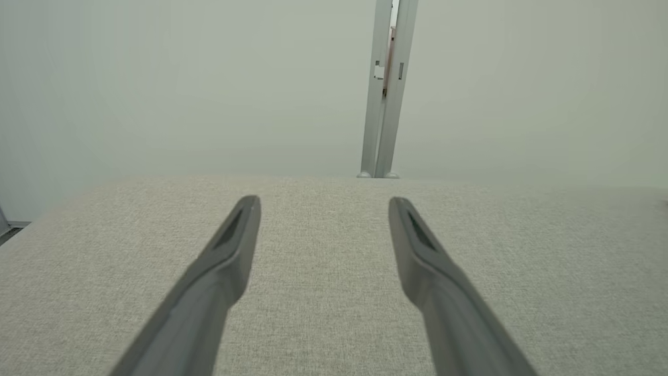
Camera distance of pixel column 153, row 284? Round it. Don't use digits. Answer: twenty-seven centimetres
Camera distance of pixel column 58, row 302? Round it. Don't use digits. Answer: twenty-five centimetres
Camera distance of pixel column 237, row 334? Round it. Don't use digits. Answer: twenty-four centimetres
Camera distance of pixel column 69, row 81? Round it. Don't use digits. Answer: sixty-eight centimetres
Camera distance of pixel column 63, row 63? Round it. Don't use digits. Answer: sixty-six centimetres
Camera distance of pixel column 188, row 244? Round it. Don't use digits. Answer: thirty-two centimetres
